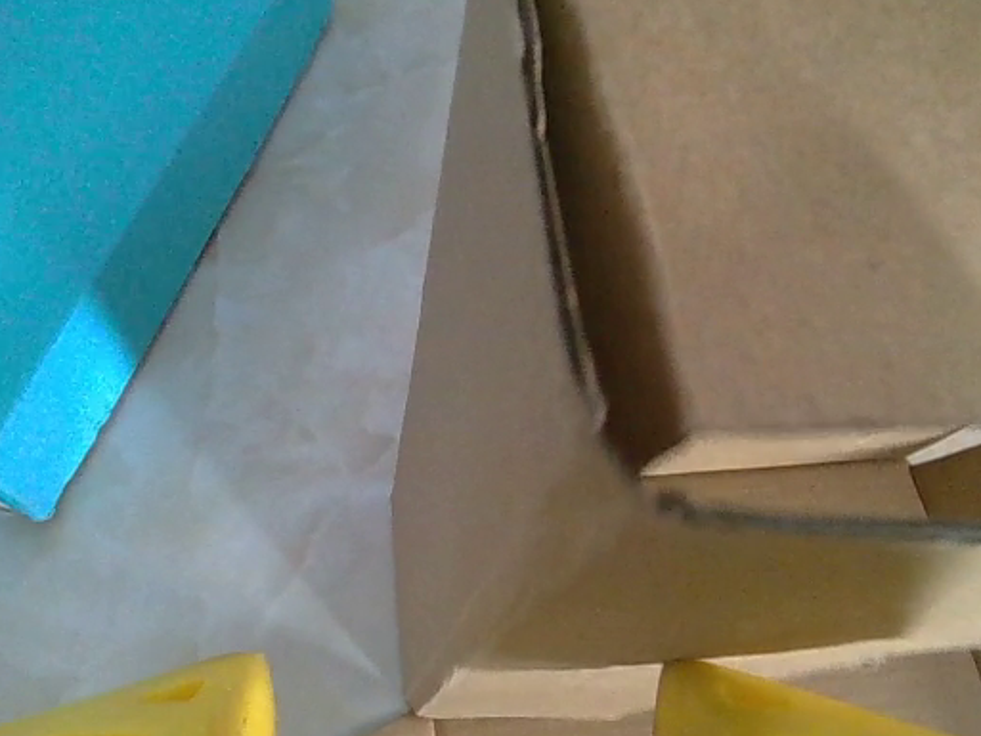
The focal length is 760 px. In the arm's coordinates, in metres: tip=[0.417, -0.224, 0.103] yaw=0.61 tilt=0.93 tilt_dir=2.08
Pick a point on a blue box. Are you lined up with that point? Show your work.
Blue box: at (52, 188)
Going straight down, the gripper lands at: (466, 697)
Offset right in the picture ~ -0.096 m
Offset up in the picture ~ 0.122 m
Picture right, in the arm's axes = (cos(yaw), sin(yaw)) = (cos(0.61), sin(0.61)) = (0.820, 0.573)
Picture up, in the arm's axes = (-sin(yaw), cos(yaw)) = (-0.573, 0.820)
Move = offset right * picture right + offset up * picture up = -0.096 * (0.820, 0.573) + 0.122 * (-0.573, 0.820) = (-0.149, 0.045) m
Goal = tip + move = (0.417, -0.224) + (-0.149, 0.045) = (0.268, -0.179) m
Length of the move = sqrt((-0.149)**2 + 0.045**2) = 0.156 m
Lined up (within 0.02 m)? 0.156 >= 0.02, so no
